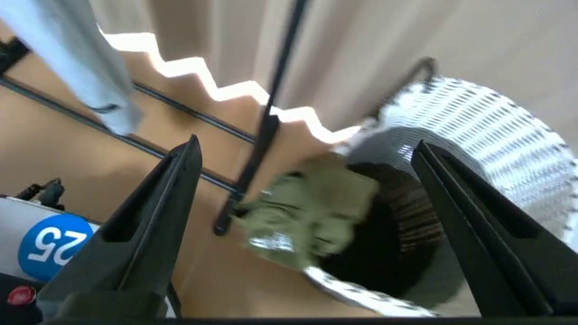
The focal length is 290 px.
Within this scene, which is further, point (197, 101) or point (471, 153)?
point (197, 101)

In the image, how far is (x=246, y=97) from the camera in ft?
3.20

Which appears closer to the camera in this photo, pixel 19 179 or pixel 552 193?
pixel 552 193

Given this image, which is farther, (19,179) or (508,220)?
(19,179)

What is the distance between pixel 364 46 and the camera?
2.234 ft

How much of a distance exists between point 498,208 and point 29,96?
109.4cm

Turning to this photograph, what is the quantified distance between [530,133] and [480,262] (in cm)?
58.7

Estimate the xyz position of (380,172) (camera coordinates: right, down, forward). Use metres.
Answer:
(0.246, 0.025, 0.782)

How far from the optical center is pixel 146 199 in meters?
0.13

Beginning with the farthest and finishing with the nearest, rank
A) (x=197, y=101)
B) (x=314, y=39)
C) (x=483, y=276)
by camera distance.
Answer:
1. (x=197, y=101)
2. (x=314, y=39)
3. (x=483, y=276)

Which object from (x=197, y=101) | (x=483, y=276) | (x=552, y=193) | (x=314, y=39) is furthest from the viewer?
(x=197, y=101)

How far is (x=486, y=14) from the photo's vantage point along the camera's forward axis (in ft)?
1.80

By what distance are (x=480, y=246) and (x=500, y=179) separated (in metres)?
0.63

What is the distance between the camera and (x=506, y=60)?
625mm

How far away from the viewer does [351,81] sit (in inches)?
31.24

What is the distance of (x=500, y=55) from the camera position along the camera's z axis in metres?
0.61

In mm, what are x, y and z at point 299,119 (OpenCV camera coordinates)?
(38, -147, 985)

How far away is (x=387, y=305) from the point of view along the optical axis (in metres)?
0.35

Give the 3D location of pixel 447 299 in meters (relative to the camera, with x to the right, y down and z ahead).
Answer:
(0.290, 0.247, 0.531)

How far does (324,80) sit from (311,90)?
0.07m

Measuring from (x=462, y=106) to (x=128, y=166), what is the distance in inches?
32.43

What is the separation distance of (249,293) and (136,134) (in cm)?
54.5

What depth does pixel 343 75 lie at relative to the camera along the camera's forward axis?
0.78m
